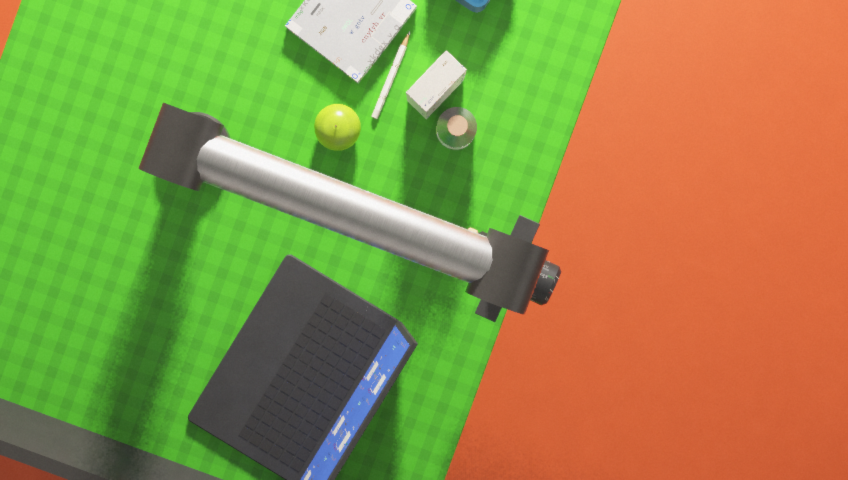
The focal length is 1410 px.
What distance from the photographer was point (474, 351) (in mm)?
2241

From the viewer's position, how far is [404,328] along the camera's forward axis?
215.5cm

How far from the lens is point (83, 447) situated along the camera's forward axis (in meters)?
2.13

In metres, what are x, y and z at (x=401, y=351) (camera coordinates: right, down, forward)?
(-0.033, 0.164, 2.076)

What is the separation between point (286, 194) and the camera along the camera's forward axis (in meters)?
1.75

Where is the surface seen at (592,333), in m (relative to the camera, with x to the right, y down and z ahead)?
(0.361, 0.201, 3.033)

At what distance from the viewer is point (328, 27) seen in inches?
86.85

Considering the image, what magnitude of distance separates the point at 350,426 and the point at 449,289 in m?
0.28

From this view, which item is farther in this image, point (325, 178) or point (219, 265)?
point (219, 265)

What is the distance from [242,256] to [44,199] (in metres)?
0.33

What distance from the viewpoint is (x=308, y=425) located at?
7.320ft

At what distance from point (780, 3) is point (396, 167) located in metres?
1.19

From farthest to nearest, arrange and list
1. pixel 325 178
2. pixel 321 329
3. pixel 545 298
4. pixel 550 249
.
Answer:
pixel 550 249 → pixel 321 329 → pixel 545 298 → pixel 325 178

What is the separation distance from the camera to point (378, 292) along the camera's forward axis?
7.348 feet

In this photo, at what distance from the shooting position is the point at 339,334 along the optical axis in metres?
2.23

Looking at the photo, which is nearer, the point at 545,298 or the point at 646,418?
the point at 545,298

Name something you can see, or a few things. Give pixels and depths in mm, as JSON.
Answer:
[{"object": "box", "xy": [436, 84], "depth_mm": 2070}]

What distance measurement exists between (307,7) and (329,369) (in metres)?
0.57
